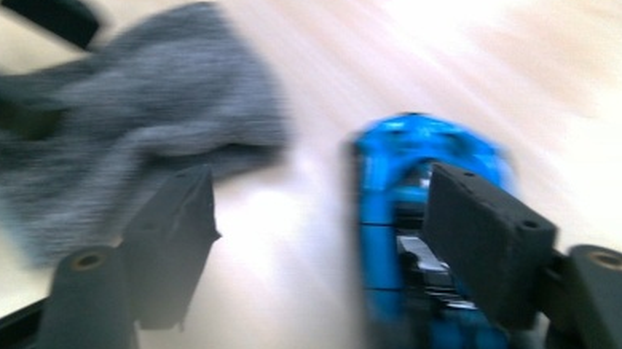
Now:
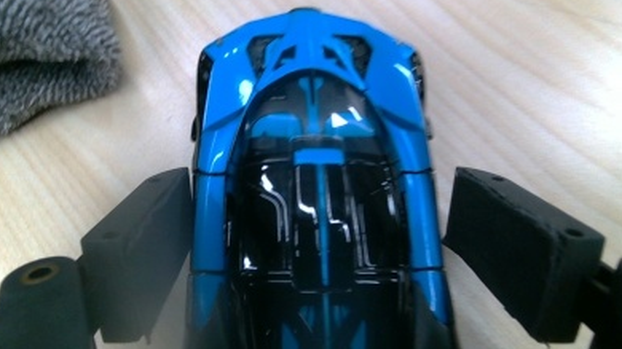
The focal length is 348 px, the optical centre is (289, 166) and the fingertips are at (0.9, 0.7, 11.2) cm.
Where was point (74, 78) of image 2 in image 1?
[258, 155]
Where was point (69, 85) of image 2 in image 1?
[255, 159]
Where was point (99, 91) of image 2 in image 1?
[271, 163]
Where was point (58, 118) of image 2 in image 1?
[243, 179]
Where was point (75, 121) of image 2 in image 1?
[255, 182]
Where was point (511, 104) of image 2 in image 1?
[555, 184]
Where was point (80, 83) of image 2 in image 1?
[261, 158]
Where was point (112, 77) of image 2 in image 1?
[283, 154]
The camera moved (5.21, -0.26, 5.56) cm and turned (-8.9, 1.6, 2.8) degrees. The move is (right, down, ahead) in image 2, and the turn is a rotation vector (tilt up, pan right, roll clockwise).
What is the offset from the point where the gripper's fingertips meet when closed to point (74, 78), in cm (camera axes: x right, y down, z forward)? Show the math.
Match in image 1: (258, 155)
Lens distortion: small
Corrected for the turn = (258, 155) rotated by (8.9, -1.6, -2.8) degrees = (246, 102)
Disparity in x = 246 - 74 = 172 px
Pixels from centre = 246 - 289 = -43 px
Depth = (focal length * move right - pixels from centre * move ahead) / disparity = (348 * 5.21 - (-43) * 5.56) / 172 = (1813.08 - (-239.08)) / 172 = 2052.16 / 172 = 11.9 cm
Right of the camera = (x - centre x) * depth / focal length = (74 - 289) * 11.9 / 348 = -7.4 cm
Down from the camera = (y - centre y) * depth / focal length = (78 - 166) * 11.9 / 348 = -3.0 cm
Offset = (right, down, depth) - fingertips = (-7.4, -3.0, 11.9) - (0.9, 0.7, 11.2) = (-8.3, -3.7, 0.7) cm
Between the fingers? no
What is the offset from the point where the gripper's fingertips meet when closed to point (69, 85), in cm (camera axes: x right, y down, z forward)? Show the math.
Match in image 1: (255, 159)
Lens distortion: small
Corrected for the turn = (255, 159) rotated by (8.9, -1.6, -2.8) degrees = (243, 106)
Disparity in x = 243 - 69 = 174 px
Pixels from centre = 243 - 289 = -46 px
Depth = (focal length * move right - pixels from centre * move ahead) / disparity = (348 * 5.21 - (-46) * 5.56) / 174 = (1813.08 - (-255.76)) / 174 = 2068.84 / 174 = 11.9 cm
Right of the camera = (x - centre x) * depth / focal length = (69 - 289) * 11.9 / 348 = -7.5 cm
Down from the camera = (y - centre y) * depth / focal length = (85 - 166) * 11.9 / 348 = -2.8 cm
Offset = (right, down, depth) - fingertips = (-7.5, -2.8, 11.9) - (0.9, 0.7, 11.2) = (-8.4, -3.5, 0.7) cm
Between the fingers? no
